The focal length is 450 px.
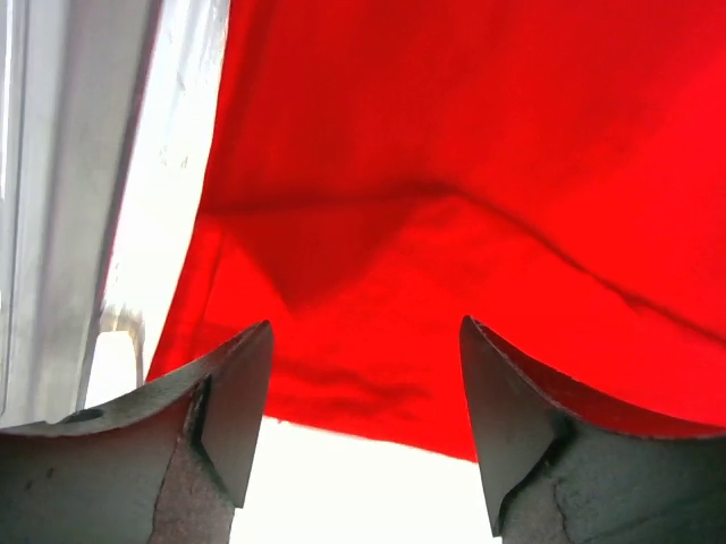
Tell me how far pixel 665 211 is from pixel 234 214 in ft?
0.66

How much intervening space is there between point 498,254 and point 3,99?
209 mm

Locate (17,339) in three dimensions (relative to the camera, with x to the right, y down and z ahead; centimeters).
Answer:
(-17.2, 3.2, 21.4)

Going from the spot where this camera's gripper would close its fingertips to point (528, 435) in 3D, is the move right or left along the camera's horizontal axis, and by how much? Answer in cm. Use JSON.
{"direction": "right", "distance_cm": 3.2}

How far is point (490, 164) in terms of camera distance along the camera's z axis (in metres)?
0.19

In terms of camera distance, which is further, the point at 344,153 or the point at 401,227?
the point at 401,227

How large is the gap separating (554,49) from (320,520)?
0.34m

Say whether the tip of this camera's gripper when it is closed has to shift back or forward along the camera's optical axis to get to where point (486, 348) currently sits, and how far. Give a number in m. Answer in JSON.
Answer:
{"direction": "back", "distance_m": 0.035}

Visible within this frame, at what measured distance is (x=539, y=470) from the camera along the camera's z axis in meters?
0.08

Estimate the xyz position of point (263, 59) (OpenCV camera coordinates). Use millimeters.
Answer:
(-38, -77, 158)

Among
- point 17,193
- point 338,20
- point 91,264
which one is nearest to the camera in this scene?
point 338,20

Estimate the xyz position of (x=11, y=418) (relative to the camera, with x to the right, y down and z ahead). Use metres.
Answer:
(-0.198, 0.081, 0.244)

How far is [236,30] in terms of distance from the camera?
15.3 centimetres

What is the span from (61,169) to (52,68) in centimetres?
3.7

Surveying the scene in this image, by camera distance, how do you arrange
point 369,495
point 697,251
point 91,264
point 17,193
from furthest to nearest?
point 369,495 → point 697,251 → point 91,264 → point 17,193

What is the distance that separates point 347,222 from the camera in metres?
0.20

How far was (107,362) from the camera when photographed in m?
0.23

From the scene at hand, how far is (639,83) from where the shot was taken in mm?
176

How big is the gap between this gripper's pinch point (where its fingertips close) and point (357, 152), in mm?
75

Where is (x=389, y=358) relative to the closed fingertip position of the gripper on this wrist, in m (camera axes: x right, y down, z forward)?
(0.013, 0.029, 0.098)

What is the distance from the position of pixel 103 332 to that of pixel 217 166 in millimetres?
108

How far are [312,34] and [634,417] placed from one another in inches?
5.92

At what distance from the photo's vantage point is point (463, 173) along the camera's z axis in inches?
7.53

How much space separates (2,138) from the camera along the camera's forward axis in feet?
0.54

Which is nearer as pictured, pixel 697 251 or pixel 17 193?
pixel 17 193

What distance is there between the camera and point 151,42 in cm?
15.2

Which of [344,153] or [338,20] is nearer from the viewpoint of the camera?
[338,20]
